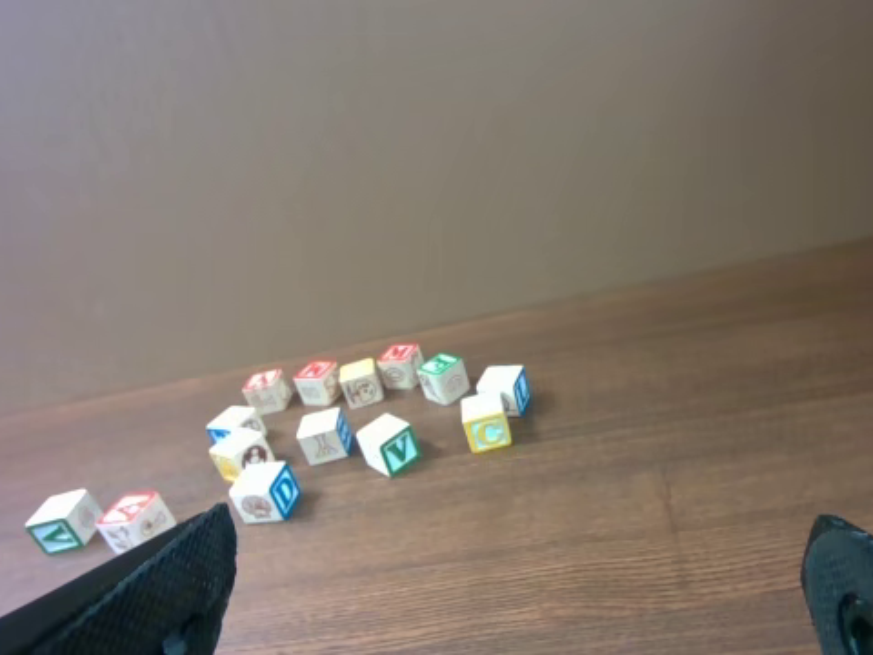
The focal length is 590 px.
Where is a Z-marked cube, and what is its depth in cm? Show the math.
Position in the image: (62, 524)
Endpoints: (45, 501), (87, 542)
Size in the image = √((87 - 45)² + (542 - 501)²) = 59 px
Real size ≈ 4.4 cm
Distance from the camera = focal length · real size / size in the image = 590 · 4.4 / 59 = 44.0 cm
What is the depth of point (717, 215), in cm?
59.3
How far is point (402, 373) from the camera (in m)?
0.53
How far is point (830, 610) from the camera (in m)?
0.09
